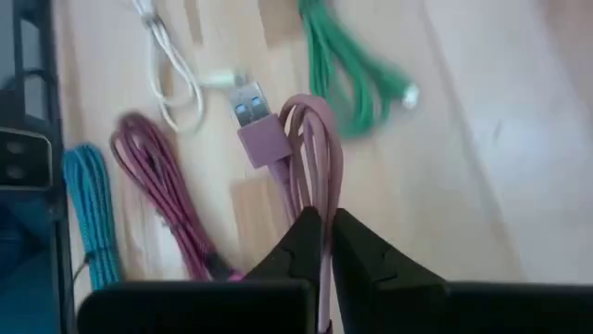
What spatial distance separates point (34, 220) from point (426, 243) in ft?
0.976

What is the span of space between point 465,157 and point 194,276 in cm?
16.1

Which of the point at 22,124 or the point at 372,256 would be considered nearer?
the point at 372,256

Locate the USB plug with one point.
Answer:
(247, 113)

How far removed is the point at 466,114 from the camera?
0.142 metres

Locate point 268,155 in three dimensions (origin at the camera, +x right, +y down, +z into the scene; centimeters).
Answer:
(-1.2, -0.5, 11.6)

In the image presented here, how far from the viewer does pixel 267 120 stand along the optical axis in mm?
113

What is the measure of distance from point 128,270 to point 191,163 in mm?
91

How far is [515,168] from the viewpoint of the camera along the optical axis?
132mm

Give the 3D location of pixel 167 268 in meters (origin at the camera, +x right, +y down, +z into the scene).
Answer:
(-0.088, 0.067, 0.200)

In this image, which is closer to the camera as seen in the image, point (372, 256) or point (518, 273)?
point (372, 256)

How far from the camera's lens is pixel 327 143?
11.1 centimetres

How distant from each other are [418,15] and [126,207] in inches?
9.00

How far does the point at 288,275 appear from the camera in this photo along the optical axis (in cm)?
6.1

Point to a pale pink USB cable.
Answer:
[313, 152]

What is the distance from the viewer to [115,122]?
0.777 ft

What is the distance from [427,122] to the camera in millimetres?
148

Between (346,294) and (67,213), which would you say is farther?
(67,213)

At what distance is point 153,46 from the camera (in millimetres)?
230
